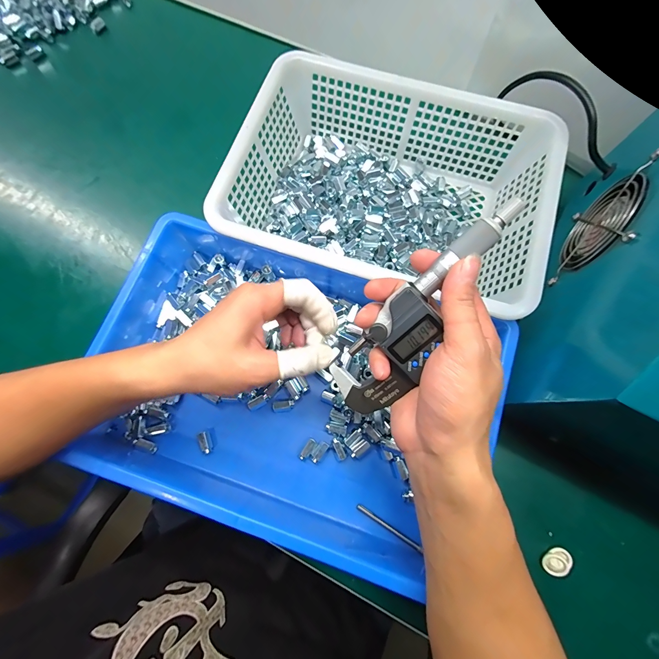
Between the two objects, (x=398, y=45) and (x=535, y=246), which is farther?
(x=398, y=45)

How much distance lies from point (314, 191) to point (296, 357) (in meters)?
0.231

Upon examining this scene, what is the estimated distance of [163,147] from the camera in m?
0.409

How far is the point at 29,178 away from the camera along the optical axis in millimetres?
406

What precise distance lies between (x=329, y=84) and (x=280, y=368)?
1.109 ft

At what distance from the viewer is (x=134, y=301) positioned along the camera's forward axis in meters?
0.331

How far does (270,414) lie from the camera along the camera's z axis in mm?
322

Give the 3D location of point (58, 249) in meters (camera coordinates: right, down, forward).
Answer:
(-0.330, -0.098, 0.376)

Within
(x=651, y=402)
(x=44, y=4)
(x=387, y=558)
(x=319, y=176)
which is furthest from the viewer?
(x=44, y=4)

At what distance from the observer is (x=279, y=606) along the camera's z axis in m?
0.333

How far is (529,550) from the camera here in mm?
293

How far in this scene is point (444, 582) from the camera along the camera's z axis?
19.0cm

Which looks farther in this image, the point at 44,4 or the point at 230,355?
the point at 44,4

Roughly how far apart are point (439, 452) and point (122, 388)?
0.667ft

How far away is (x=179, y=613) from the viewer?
24.0cm

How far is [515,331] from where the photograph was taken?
283mm

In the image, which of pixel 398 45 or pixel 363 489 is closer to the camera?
pixel 363 489

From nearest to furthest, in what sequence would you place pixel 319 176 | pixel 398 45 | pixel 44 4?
pixel 319 176, pixel 44 4, pixel 398 45

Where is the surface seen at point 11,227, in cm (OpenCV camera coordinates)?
(-39.4, -12.6, 38.3)

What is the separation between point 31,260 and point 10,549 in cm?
70.3

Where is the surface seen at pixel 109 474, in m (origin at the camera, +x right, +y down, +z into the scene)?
(-0.185, 0.121, 0.259)

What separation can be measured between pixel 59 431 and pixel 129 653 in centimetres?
15.5

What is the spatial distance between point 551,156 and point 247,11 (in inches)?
22.25
